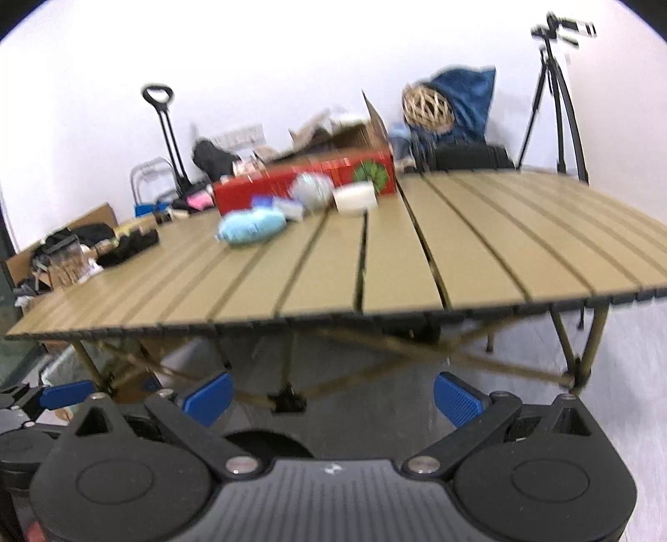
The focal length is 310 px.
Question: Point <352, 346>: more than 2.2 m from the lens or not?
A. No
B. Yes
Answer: A

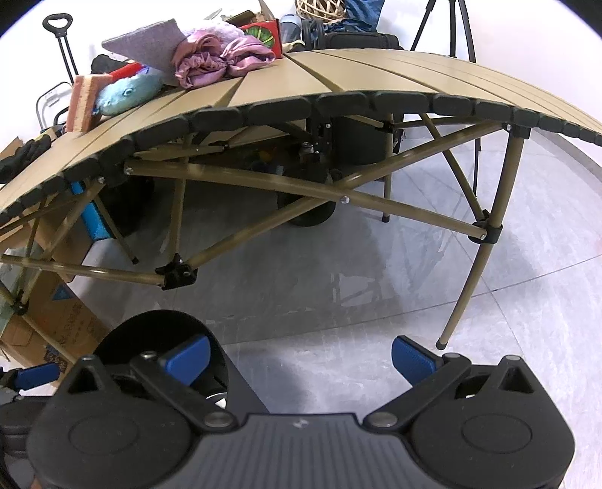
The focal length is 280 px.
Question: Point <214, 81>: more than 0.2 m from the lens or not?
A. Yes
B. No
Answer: A

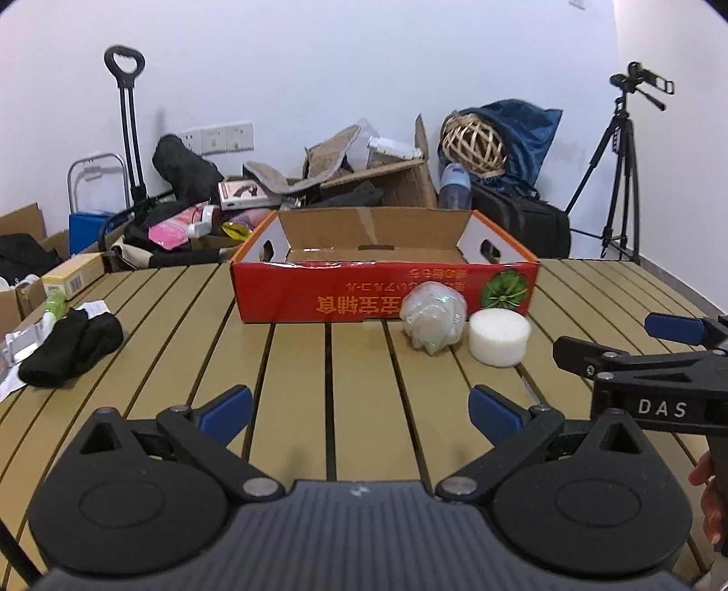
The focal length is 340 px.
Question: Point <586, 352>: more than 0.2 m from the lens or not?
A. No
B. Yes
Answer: A

